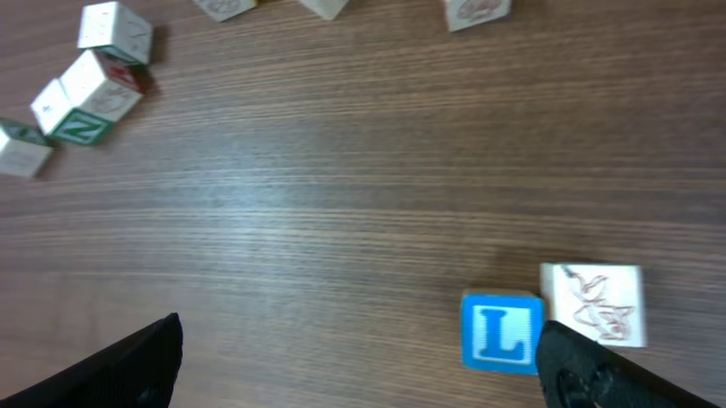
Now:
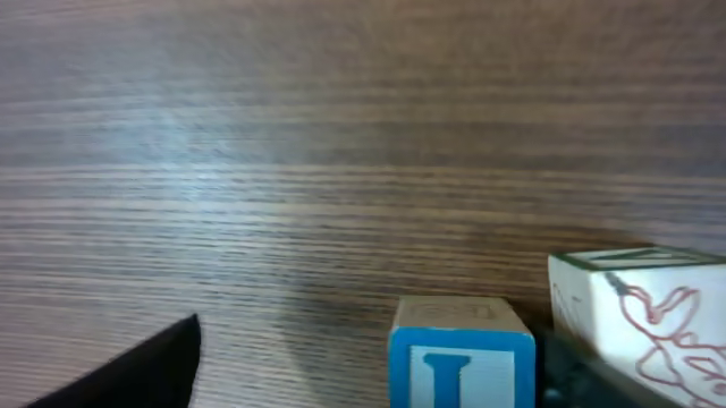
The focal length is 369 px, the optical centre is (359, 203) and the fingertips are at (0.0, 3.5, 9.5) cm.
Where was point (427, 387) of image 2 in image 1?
[483, 327]
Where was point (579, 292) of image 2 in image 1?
[550, 277]
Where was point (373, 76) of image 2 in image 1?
[440, 159]
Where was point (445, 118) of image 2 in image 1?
[483, 184]
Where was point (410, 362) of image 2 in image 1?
[472, 313]
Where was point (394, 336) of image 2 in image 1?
[464, 300]
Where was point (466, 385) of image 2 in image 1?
[503, 325]
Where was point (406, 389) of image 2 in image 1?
[472, 328]
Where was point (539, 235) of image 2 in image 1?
[541, 254]
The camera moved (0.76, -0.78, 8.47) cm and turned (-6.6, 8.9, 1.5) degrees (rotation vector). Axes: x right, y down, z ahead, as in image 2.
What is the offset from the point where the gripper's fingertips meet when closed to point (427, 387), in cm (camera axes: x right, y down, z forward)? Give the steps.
Match in image 1: (483, 327)
Lens distortion: small
Corrected for the turn = (483, 327) rotated by (6.6, -8.9, -1.5) degrees = (422, 275)
Parallax in y = 275 - 387 = -112 px
Pixels from centre = 275 - 203 = 72 px
Depth = (focal length · move down - pixels from centre · move ahead) / parallax = (369 · (-0.78) - 72 · 8.47) / (-112) = (-287.82 - 609.84) / (-112) = -897.66 / (-112) = 8.0 cm
Right of the camera = (x - centre x) · depth / focal length = (427 - 359) · 8.0 / 369 = 1.5 cm
Down from the camera = (y - centre y) · depth / focal length = (387 - 203) · 8.0 / 369 = 4.0 cm
From the fingertips = (right, down, depth) - fingertips = (1.5, 4.0, 8.0) - (0.0, 3.5, 9.5) = (1.5, 0.5, -1.5) cm
Between the fingers? yes
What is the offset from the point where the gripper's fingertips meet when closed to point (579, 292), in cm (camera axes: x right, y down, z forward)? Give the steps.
Match in image 1: (550, 277)
Lens distortion: small
Corrected for the turn = (550, 277) rotated by (6.6, -8.9, -1.5) degrees = (481, 226)
Parallax in x = 481 - 579 = -98 px
Pixels from centre = 481 - 359 = 122 px
Depth = (focal length · move right - pixels from centre · move ahead) / parallax = (369 · 0.76 - 122 · 8.47) / (-98) = (280.44 - 1033.34) / (-98) = -752.9 / (-98) = 7.7 cm
Right of the camera = (x - centre x) · depth / focal length = (579 - 359) · 7.7 / 369 = 4.6 cm
Down from the camera = (y - centre y) · depth / focal length = (292 - 203) · 7.7 / 369 = 1.9 cm
From the fingertips = (right, down, depth) - fingertips = (4.6, 1.9, 7.7) - (0.0, 3.5, 9.5) = (4.6, -1.6, -1.8) cm
Between the fingers? no
